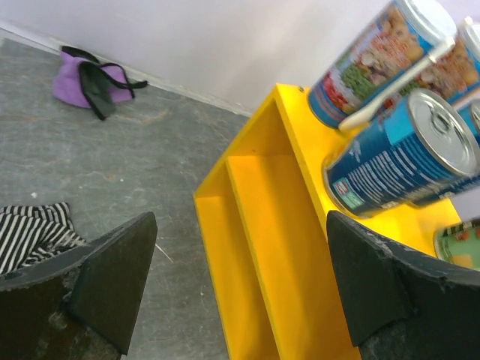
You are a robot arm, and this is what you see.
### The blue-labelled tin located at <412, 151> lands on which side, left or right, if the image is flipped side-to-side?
left

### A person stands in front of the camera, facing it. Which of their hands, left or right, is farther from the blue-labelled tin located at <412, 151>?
right

